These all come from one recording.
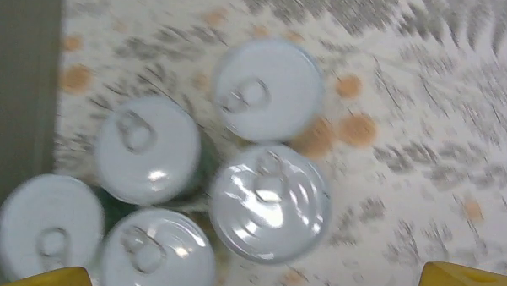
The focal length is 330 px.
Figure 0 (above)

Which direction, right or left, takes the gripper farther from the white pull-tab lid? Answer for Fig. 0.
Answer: right
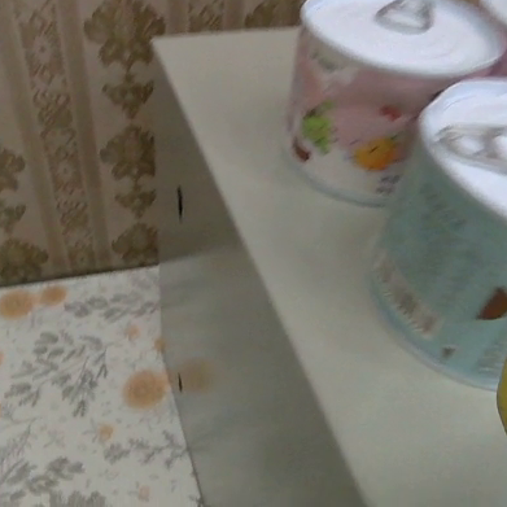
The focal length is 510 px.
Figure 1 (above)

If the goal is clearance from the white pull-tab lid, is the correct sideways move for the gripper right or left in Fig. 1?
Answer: left
